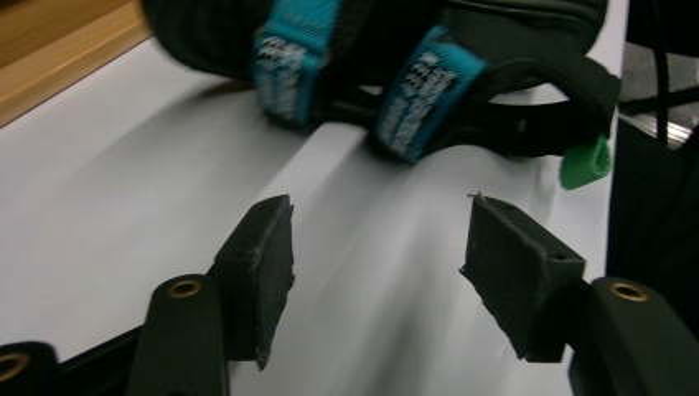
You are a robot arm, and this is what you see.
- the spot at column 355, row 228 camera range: 0.15 metres
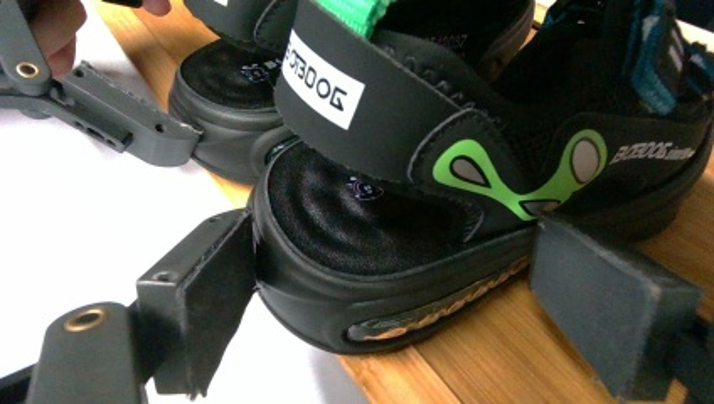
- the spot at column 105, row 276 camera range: 0.14 metres
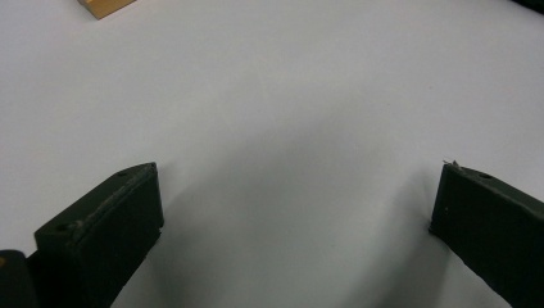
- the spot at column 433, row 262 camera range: 0.10 metres
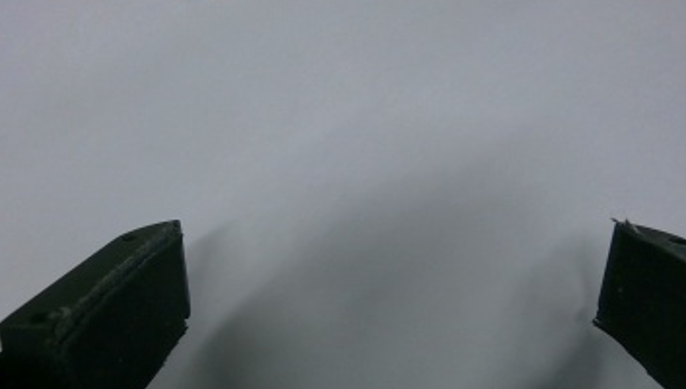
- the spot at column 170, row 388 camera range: 0.10 metres
